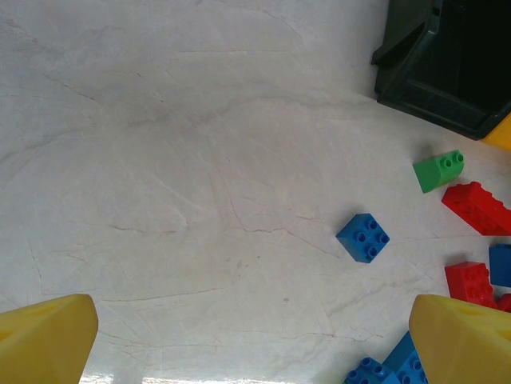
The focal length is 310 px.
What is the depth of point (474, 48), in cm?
33.5
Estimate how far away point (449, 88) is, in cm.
34.0
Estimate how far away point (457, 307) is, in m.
0.079
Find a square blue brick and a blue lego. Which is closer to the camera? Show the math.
Square blue brick: at (499, 251), depth: about 32.3 cm
Blue lego: at (362, 238), depth: about 27.1 cm
Comparison: 27.1 < 32.3
Closer to the camera: blue lego
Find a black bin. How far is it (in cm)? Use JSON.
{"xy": [444, 54], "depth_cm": 34.4}
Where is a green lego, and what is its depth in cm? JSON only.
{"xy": [437, 171], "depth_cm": 29.1}
